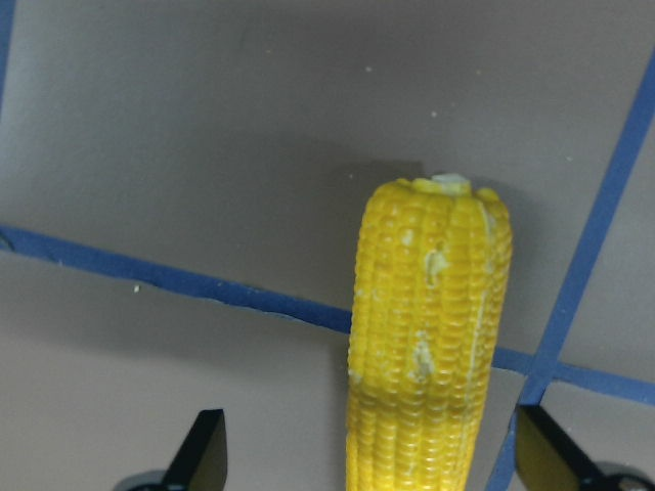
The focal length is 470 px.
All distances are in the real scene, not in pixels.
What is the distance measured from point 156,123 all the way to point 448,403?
0.483 feet

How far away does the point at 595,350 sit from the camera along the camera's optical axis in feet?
0.676

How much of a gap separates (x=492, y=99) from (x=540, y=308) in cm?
8.9

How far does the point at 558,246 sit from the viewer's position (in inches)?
7.67

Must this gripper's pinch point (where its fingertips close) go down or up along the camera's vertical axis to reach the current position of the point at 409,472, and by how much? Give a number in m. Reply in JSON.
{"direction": "down", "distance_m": 0.021}

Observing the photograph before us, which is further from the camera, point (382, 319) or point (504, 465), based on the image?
point (504, 465)

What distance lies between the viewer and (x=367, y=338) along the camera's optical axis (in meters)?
0.165

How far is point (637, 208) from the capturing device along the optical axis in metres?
0.192

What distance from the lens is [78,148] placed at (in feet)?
0.596

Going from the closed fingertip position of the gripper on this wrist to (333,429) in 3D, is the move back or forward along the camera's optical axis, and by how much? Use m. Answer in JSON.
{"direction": "forward", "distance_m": 0.050}

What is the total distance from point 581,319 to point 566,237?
0.037 metres

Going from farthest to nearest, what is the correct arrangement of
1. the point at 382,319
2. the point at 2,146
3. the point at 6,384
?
the point at 6,384 → the point at 2,146 → the point at 382,319

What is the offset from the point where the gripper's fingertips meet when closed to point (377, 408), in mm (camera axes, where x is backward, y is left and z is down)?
(-5, -4, -1)

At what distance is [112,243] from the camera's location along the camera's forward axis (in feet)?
0.623

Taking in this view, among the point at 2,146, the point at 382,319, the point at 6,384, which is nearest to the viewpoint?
the point at 382,319

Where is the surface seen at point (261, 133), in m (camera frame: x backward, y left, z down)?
(-0.182, 0.026, -0.044)

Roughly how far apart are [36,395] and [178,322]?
71 mm

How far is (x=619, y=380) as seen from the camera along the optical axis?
0.686ft

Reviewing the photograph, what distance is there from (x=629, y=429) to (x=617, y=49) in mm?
164

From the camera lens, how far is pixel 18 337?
0.648 ft

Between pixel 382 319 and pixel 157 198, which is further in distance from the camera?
pixel 157 198

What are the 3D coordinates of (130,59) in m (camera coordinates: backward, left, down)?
(-0.175, 0.074, -0.069)

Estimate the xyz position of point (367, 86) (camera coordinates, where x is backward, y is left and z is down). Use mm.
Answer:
(-179, -14, -61)

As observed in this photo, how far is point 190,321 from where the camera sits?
7.79 inches

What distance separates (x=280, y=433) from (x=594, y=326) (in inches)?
5.65

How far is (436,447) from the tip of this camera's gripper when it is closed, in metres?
0.026

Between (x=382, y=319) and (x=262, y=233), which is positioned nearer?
(x=382, y=319)
